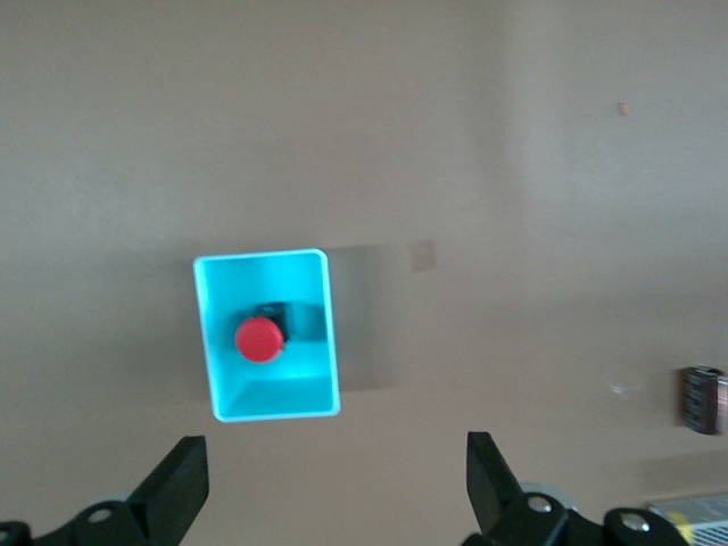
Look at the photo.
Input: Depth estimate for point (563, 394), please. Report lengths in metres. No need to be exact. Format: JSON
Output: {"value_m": 0.45}
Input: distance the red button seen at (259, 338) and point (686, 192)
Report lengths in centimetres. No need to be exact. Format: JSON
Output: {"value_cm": 42}
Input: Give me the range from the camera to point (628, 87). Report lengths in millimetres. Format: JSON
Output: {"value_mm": 404}
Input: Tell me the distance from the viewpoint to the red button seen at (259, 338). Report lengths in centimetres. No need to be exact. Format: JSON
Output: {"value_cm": 36}
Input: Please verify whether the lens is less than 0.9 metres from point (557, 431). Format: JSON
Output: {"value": true}
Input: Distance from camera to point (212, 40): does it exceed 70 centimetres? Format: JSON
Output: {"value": false}
